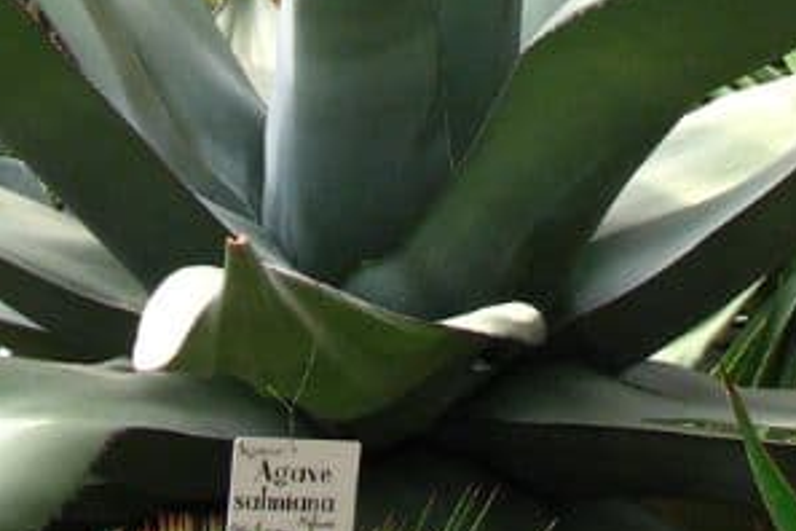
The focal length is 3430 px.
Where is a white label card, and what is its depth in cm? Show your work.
Position in the image: (290, 492)
Endpoints: (231, 492), (357, 492)
Apparent span = 357 − 231 = 126 px
True span ≈ 11.8 cm
Distance from the camera = focal length × true span ÷ apparent span = 3430 × 11.8 ÷ 126 = 321.2 cm
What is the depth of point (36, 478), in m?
3.137
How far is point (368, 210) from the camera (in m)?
3.564
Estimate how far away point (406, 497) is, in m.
3.413
